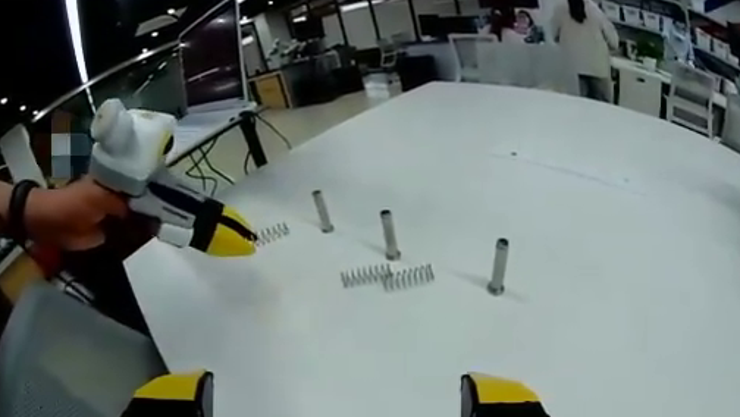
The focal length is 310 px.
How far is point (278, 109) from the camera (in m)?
4.909
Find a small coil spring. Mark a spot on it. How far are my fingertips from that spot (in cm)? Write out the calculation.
Where the fingertips would meet: at (339, 385), depth ≈ 12.5 cm
Small coil spring: at (414, 276), depth ≈ 30.5 cm
Forward = object depth − fingertip depth = 30.5 − 12.5 = 18.0 cm
Right of the fingertips ≈ 8.1 cm
Down from the fingertips ≈ -2.8 cm
Straight-line distance = √(forward² + right² + down²) = √(18.0² + 8.1² + (-2.8)²) = 19.9 cm
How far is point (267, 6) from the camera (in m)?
4.714
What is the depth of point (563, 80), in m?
0.865
